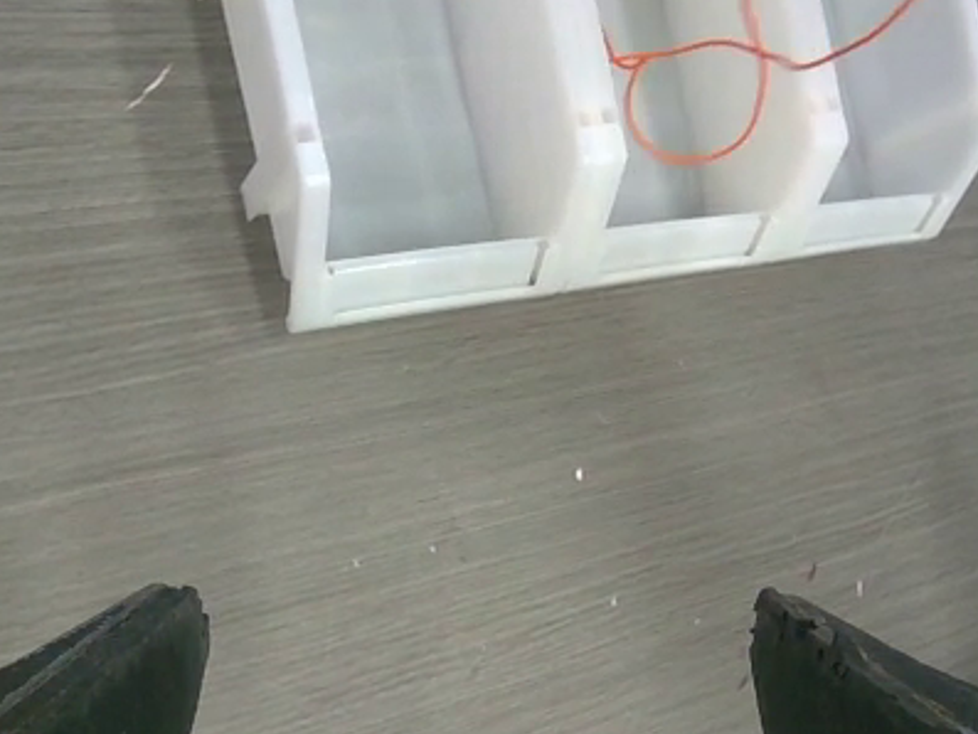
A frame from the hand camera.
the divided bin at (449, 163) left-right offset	left 1.5 centimeters
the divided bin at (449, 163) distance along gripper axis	30.1 centimeters
